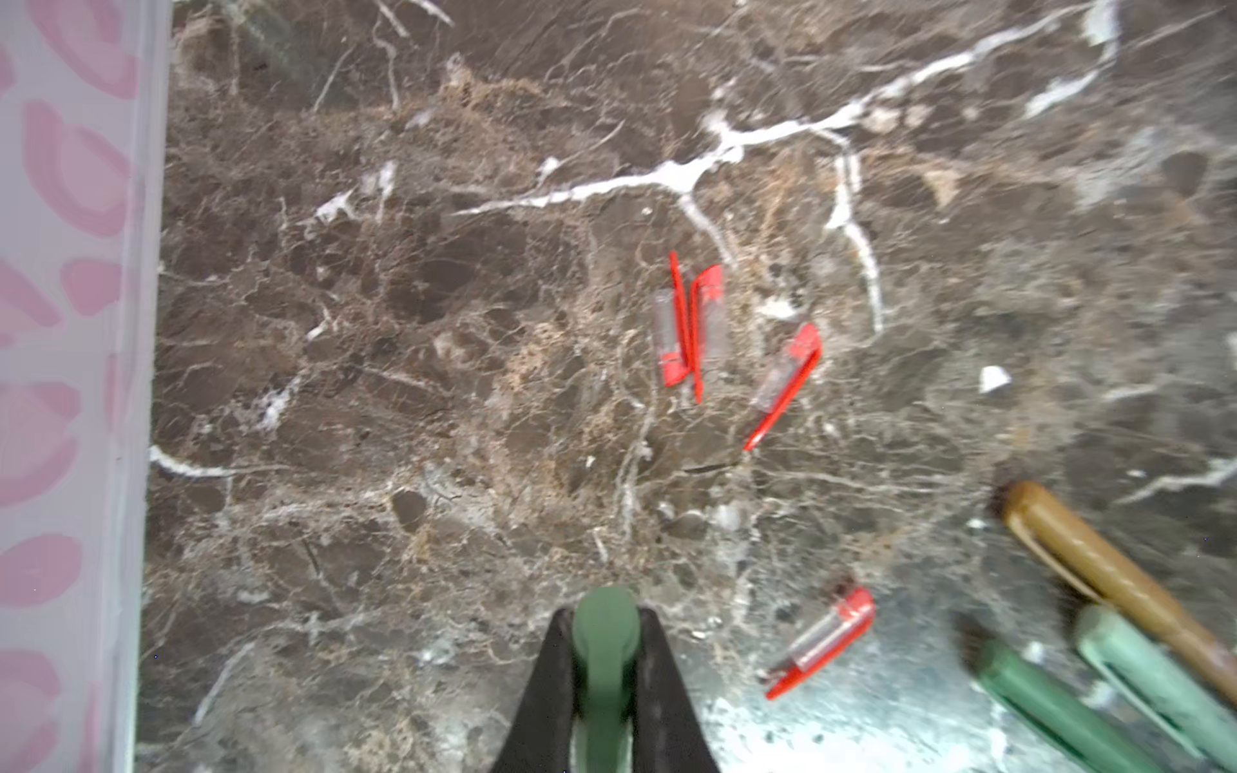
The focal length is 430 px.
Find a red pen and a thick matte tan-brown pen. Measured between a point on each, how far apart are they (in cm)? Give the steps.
Red pen: at (814, 650), depth: about 16.2 cm
Thick matte tan-brown pen: at (1054, 533), depth: about 14.8 cm
Difference across the image: about 8.9 cm
Depth difference = 16.2 - 14.8 = 1.4 cm
Distance = sqrt(difference across the image^2 + depth difference^2) = sqrt(8.9^2 + 1.4^2) = 9.0 cm
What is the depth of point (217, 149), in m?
0.22
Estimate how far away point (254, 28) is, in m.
0.22
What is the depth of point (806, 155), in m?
0.18
